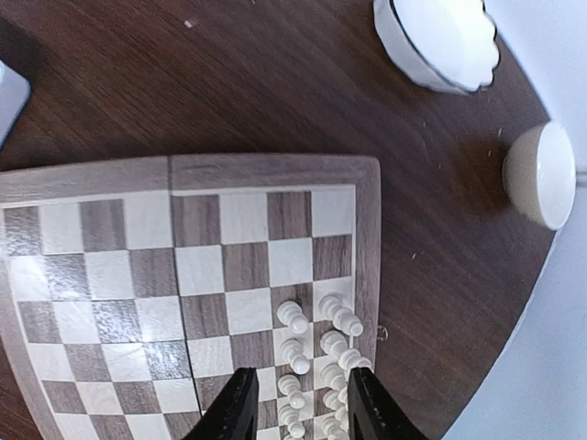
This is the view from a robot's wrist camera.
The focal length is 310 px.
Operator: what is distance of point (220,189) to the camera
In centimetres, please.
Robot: about 18.2 cm
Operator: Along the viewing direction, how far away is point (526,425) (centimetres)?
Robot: about 28.2 cm
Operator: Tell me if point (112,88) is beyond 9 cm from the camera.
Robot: yes
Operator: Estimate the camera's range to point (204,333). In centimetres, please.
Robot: about 18.5 cm
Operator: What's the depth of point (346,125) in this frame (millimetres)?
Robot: about 233 mm
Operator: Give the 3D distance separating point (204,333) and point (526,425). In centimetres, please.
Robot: about 44.5 cm
